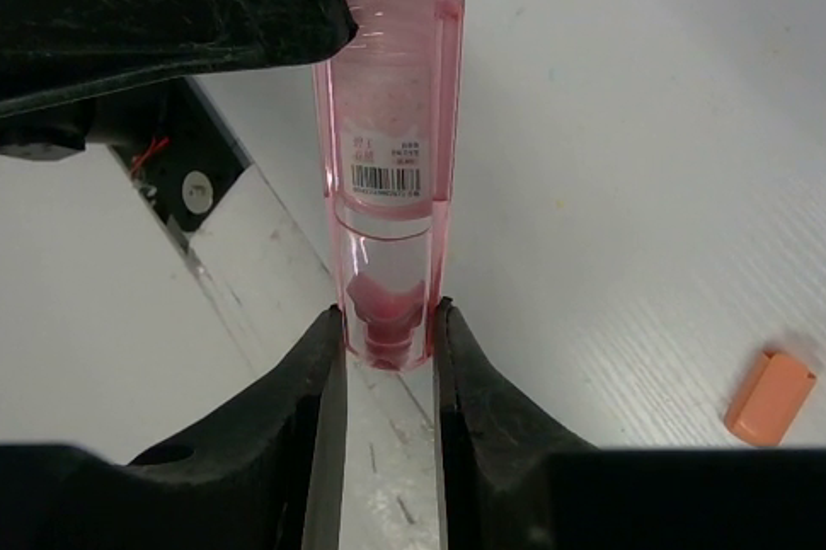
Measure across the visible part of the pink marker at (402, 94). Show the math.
True size ≈ 2.6 cm
Endpoints: (317, 89), (457, 98)
Apparent size = sqrt((457 - 317)^2 + (98 - 89)^2) = 140 px
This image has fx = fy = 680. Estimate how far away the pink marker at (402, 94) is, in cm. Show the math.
Distance from the camera = focal length * true size / apparent size = 680 * 2.6 / 140 = 12.6 cm
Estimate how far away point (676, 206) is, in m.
0.308
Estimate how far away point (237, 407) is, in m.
0.089
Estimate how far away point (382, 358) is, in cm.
10.9
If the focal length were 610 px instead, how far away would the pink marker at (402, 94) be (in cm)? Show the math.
Distance from the camera = focal length * true size / apparent size = 610 * 2.6 / 140 = 11.3 cm
